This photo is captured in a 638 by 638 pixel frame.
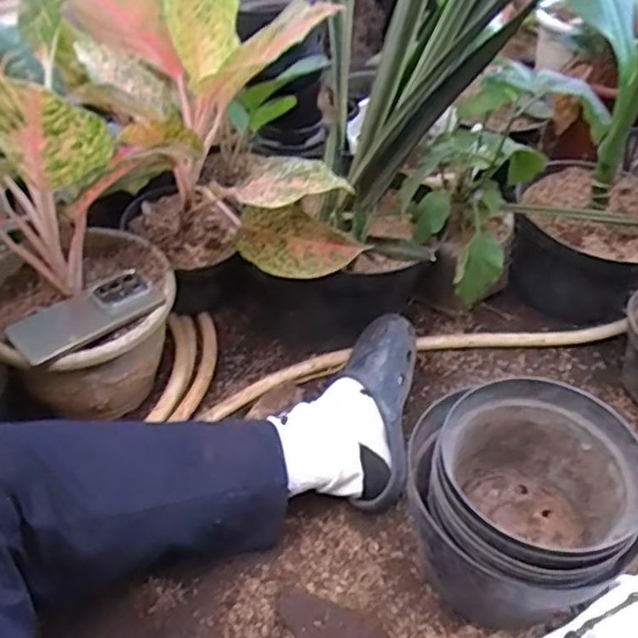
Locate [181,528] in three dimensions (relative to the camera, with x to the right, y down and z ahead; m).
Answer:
(-0.130, 0.199, 0.598)

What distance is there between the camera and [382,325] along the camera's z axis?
857 millimetres

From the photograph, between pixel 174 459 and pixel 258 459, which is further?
pixel 258 459

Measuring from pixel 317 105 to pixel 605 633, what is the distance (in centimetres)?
84.9

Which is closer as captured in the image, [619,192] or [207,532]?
[207,532]

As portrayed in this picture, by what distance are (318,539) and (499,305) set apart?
19.77 inches

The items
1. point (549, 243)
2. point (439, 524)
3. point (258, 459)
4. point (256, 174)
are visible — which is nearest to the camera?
point (439, 524)

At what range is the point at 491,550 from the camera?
0.536 metres

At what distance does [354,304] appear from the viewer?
0.850 metres

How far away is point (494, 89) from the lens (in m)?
0.802

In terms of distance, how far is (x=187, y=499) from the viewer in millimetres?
593

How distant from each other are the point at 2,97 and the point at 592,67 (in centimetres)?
106.9

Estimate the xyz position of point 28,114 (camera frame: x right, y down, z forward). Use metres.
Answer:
(-0.228, -0.160, 0.485)

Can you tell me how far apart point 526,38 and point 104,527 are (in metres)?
1.727

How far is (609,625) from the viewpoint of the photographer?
608 mm

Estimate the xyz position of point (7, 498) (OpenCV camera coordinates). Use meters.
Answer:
(-0.250, 0.143, 0.500)

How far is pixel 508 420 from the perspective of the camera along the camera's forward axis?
63.9 cm

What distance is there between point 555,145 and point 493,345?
58.1cm

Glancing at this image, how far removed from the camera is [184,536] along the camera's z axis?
1.984ft

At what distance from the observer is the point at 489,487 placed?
0.666 meters

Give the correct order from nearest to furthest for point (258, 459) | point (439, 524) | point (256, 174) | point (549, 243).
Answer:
point (439, 524)
point (258, 459)
point (256, 174)
point (549, 243)

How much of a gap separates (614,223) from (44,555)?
0.849 metres

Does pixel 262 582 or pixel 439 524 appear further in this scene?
pixel 262 582
